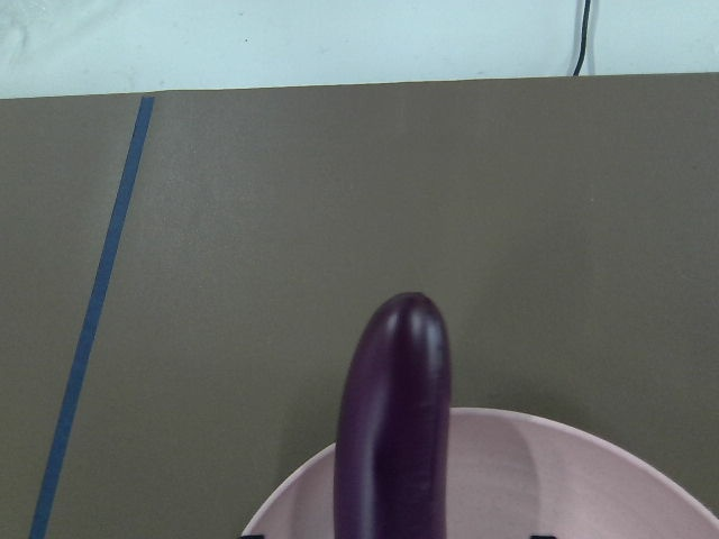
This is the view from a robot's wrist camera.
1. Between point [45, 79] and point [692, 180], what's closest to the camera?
Point [692, 180], I think.
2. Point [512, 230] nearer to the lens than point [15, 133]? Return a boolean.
true
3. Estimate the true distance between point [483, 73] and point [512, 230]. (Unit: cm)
I'd say 19.0 centimetres.
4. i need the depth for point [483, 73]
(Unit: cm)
Estimated at 39.7 centimetres.
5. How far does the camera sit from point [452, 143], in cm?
Approximately 28.1 centimetres.
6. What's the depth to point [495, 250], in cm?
Roughly 26.0 centimetres from the viewpoint.
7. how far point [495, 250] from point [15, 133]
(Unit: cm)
About 34.0 centimetres, straight-line.
